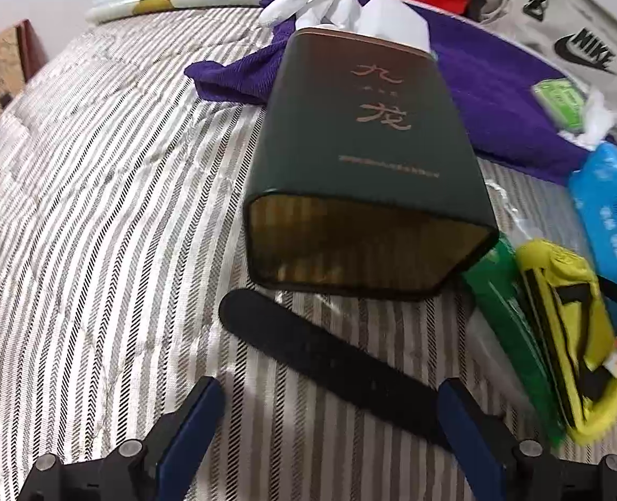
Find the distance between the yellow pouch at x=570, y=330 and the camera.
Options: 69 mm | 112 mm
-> 112 mm
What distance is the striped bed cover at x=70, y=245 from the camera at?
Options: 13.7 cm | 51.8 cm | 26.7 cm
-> 13.7 cm
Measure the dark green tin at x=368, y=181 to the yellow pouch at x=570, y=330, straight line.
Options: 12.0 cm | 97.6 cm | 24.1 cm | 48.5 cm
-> 12.0 cm
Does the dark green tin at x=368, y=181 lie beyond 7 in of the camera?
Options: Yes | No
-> No
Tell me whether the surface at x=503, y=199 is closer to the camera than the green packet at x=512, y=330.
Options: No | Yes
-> No
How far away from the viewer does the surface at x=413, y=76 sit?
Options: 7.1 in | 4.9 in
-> 4.9 in
